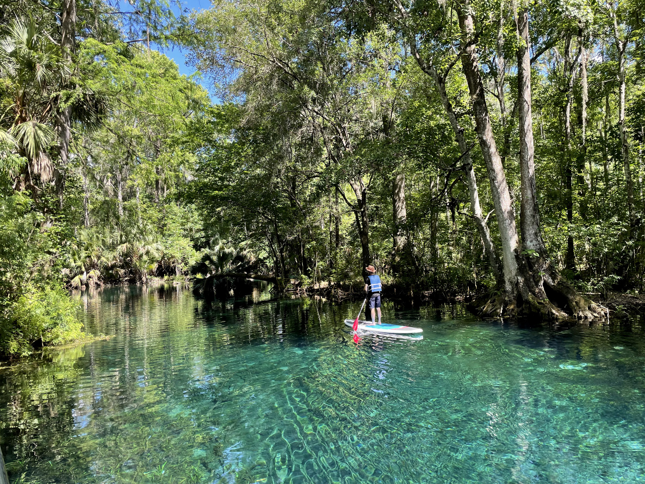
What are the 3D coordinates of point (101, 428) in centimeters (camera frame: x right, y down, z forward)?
(-315, 265, 541)

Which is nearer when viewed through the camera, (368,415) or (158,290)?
(368,415)

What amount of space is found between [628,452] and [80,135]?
15185mm

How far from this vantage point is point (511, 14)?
9.59m

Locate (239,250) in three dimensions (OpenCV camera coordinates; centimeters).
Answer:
(-726, 78, 3331)

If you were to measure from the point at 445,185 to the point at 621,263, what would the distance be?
6.32 metres

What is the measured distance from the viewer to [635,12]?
12.2 m

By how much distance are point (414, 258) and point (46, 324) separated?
47.0 ft

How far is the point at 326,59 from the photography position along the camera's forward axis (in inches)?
674

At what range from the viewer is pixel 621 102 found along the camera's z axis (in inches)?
458

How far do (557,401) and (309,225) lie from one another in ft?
63.0

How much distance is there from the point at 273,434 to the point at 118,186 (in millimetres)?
42699

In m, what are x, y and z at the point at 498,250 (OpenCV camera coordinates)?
(7.00, 0.33, 15.12)

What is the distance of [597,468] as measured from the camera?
3.98 meters

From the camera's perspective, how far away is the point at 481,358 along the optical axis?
26.2 feet

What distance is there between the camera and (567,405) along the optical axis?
5.46 metres

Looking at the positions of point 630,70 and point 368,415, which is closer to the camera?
point 368,415

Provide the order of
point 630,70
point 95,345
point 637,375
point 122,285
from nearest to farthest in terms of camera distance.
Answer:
point 637,375, point 95,345, point 630,70, point 122,285

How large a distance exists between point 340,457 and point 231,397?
2697 millimetres

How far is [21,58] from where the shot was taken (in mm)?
8594

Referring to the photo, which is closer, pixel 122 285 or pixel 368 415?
pixel 368 415

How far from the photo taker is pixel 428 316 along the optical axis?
1355 cm

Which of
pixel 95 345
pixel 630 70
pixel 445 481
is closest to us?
pixel 445 481
